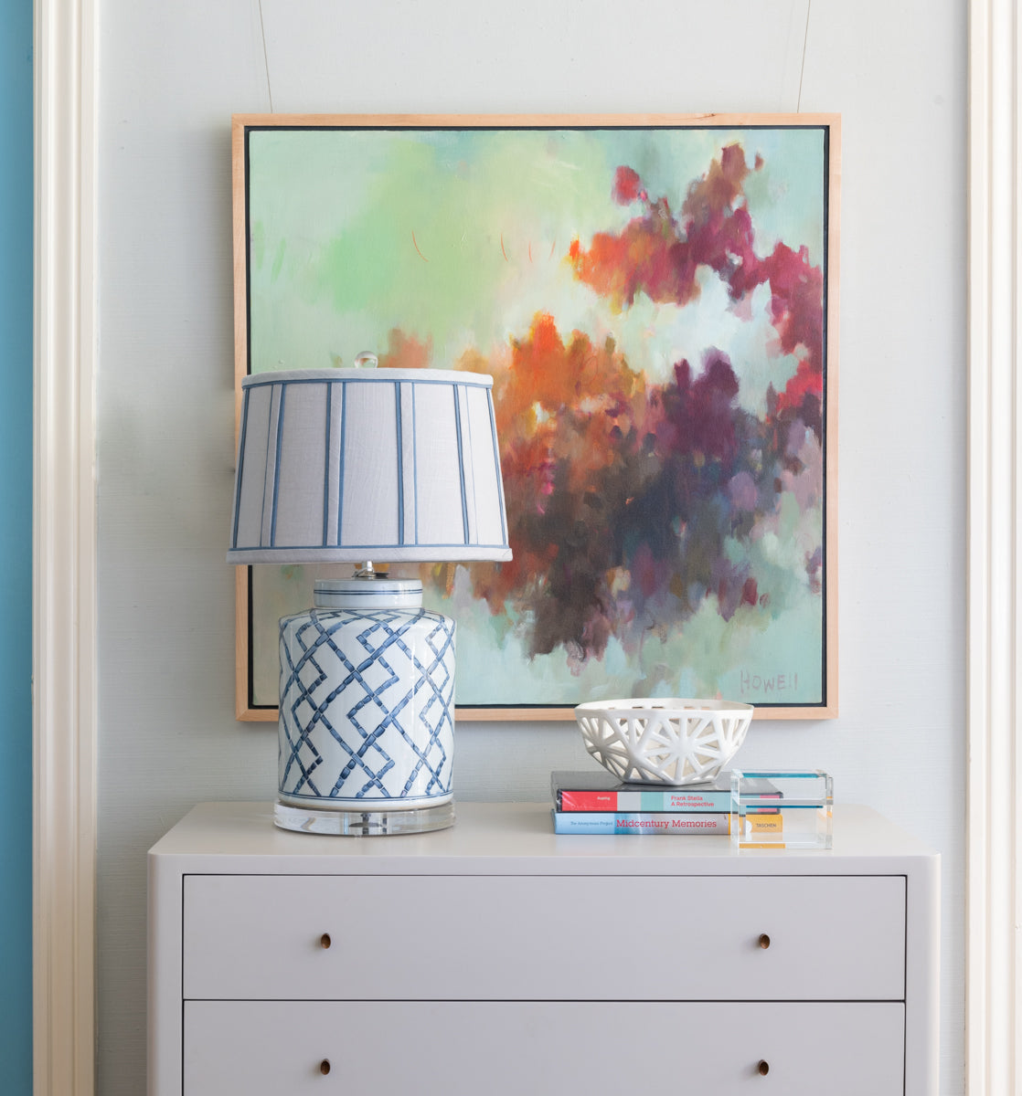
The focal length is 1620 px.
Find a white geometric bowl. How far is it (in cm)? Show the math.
Pixel: (665, 738)
Edges: (583, 738), (743, 738)
Size in pixels = 743 − 583 = 160 px
True size ≈ 23.0 cm
Distance from the camera = focal length × true size ÷ size in pixels = 1620 × 23.0 ÷ 160 = 232.9 cm
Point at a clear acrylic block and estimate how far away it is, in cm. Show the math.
Pixel: (781, 809)
Edges: (731, 807), (833, 810)
Size in pixels = √((833 − 731)² + (810 − 807)²) = 102 px
True size ≈ 14.2 cm
Distance from the camera = focal length × true size ÷ size in pixels = 1620 × 14.2 ÷ 102 = 225.5 cm
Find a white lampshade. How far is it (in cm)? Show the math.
Pixel: (368, 468)
Edges: (237, 470), (498, 466)
Size in pixels = √((498 − 237)² + (470 − 466)²) = 261 px
True size ≈ 35.7 cm
Distance from the camera = focal length × true size ÷ size in pixels = 1620 × 35.7 ÷ 261 = 221.6 cm
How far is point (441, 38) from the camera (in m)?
2.615
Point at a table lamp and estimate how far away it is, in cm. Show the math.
Pixel: (366, 621)
Edges: (366, 832), (368, 355)
Size in pixels = √((368 − 366)² + (832 − 355)²) = 477 px
True size ≈ 66.8 cm
Distance from the camera = focal length × true size ÷ size in pixels = 1620 × 66.8 ÷ 477 = 226.9 cm
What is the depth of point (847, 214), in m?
2.620
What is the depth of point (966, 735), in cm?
262.5
